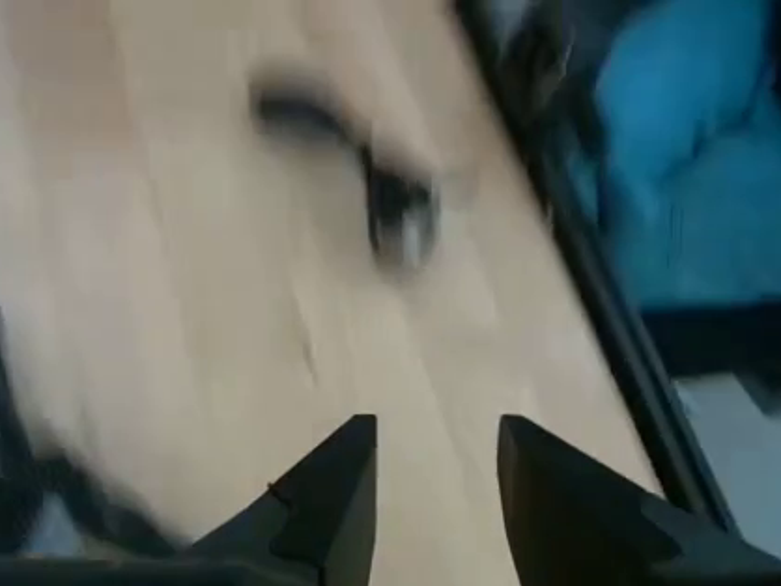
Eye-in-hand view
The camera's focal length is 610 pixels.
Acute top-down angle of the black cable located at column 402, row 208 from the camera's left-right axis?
52°
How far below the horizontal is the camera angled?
58°
